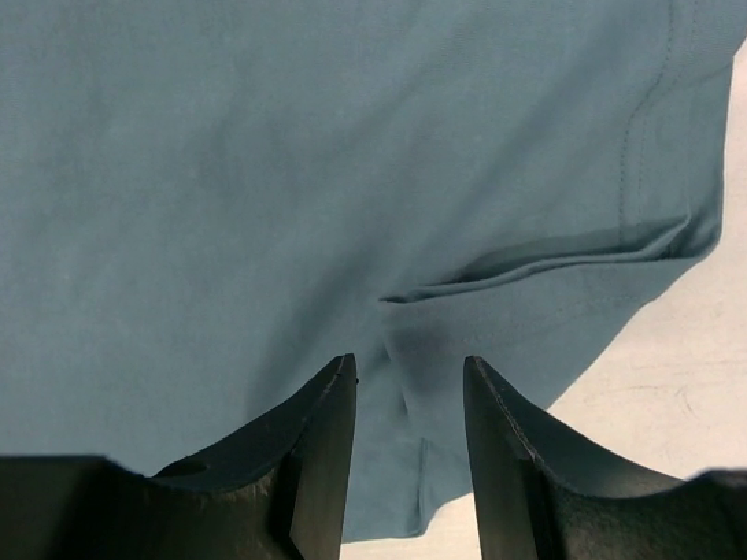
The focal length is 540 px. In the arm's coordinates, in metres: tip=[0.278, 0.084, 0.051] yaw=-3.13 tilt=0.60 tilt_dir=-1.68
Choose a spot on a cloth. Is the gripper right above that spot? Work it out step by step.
Cloth: at (246, 175)
Going straight down, the gripper lands at: (401, 326)
Offset right in the image: about -0.048 m
Offset up in the image: about 0.051 m
Image right, in the arm's axes = (cos(yaw), sin(yaw)) = (cos(-3.13), sin(-3.13)) = (-1.000, -0.012)
Image up, in the arm's axes = (-sin(yaw), cos(yaw)) = (0.012, -1.000)
Move = offset right * image right + offset up * image up = -0.048 * (-1.000, -0.012) + 0.051 * (0.012, -1.000) = (0.049, -0.050) m
New position = tip + move = (0.278, 0.084) + (0.049, -0.050) = (0.327, 0.034) m
Length of the move = sqrt(0.049^2 + (-0.050)^2) = 0.070 m
Lined up (within 0.02 m)? 0.070 >= 0.02, so no
